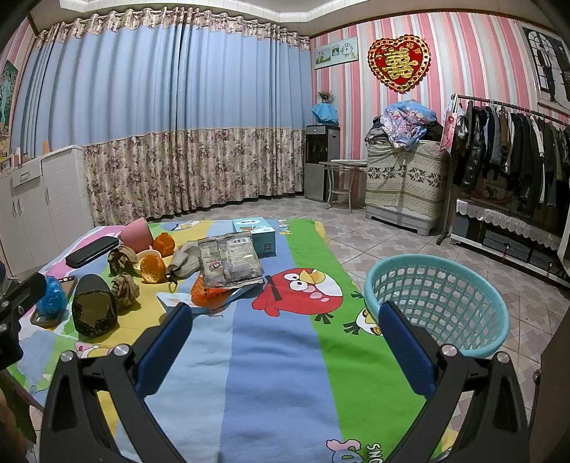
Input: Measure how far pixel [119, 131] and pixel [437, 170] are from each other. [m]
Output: About 3.030 metres.
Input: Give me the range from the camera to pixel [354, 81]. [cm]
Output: About 238.6 centimetres.
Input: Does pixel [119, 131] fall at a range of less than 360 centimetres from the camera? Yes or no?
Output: yes
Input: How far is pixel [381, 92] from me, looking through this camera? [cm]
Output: Somewhere near 216.9 centimetres.
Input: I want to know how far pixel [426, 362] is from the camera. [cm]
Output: Roughly 5.9 centimetres from the viewpoint.
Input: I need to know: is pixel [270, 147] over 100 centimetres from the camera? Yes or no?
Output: yes
